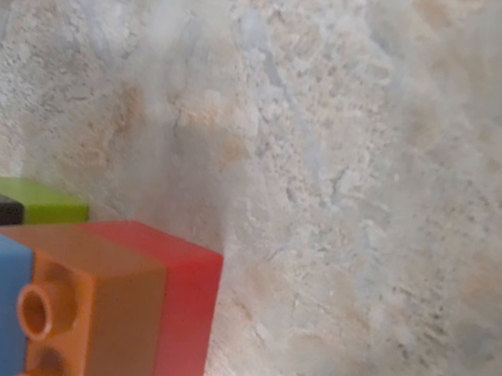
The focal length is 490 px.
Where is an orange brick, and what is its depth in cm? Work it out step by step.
Location: (91, 296)
Endpoints: (26, 335), (159, 325)
Size in the image = sqrt((159 - 26)^2 + (335 - 325)^2) = 133 px
Physical size ≈ 2.5 cm
Depth = focal length * physical size / size in the image = 490 * 2.5 / 133 = 9.2 cm
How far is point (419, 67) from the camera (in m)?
0.093
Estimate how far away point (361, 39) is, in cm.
9.8
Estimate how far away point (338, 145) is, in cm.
10.2
